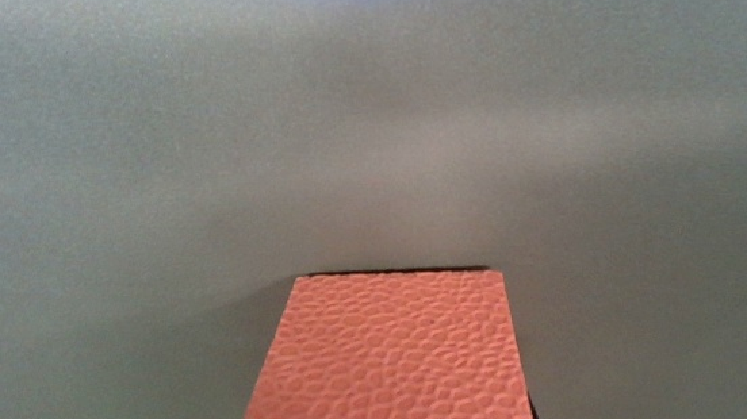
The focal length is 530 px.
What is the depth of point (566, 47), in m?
0.129
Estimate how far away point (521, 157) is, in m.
0.140
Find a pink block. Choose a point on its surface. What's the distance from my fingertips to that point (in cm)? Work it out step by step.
Where the fingertips would meet: pixel (404, 416), depth ≈ 16.4 cm
Pink block: pixel (389, 393), depth ≈ 11.1 cm
Forward = object depth - fingertip depth = 11.1 - 16.4 = -5.3 cm
Right of the fingertips ≈ 0.0 cm
Down from the fingertips ≈ -2.5 cm
Total distance = √(forward² + right² + down²) = √((-5.3)² + 0.0² + (-2.5)²) = 5.9 cm
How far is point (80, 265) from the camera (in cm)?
14.5
